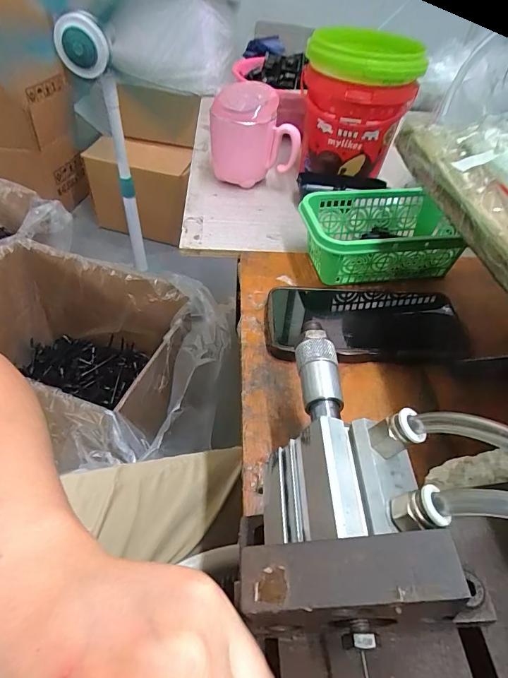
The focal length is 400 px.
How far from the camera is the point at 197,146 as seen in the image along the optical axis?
58.0 cm

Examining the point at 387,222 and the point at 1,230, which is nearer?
the point at 387,222

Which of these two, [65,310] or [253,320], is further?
[65,310]

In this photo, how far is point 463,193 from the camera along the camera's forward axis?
24.2 cm

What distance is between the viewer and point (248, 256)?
41.6 cm

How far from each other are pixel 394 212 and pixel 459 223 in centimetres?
19.4

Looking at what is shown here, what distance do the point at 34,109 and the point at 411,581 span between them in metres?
1.826

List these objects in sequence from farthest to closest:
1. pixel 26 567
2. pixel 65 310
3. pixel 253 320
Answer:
pixel 65 310 > pixel 253 320 > pixel 26 567

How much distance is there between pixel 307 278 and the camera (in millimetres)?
387

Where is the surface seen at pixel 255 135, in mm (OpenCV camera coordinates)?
(2, -242, 472)

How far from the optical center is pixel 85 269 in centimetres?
82.3

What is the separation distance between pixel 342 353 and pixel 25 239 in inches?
31.86

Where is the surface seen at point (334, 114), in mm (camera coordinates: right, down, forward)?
(92, -256, 450)

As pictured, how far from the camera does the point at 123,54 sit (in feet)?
5.090

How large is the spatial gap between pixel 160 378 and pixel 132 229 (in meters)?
0.767

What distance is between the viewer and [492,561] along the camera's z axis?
0.579 feet

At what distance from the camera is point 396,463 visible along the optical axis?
0.548 feet

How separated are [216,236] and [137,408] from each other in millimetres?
353

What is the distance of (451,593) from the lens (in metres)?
0.117

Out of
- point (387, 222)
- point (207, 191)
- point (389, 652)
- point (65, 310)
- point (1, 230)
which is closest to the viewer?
point (389, 652)

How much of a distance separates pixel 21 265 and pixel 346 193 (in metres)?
0.769

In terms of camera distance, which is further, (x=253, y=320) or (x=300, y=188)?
(x=300, y=188)

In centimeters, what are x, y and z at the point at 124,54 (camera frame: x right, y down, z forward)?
(-50.5, -110.8, 154.5)
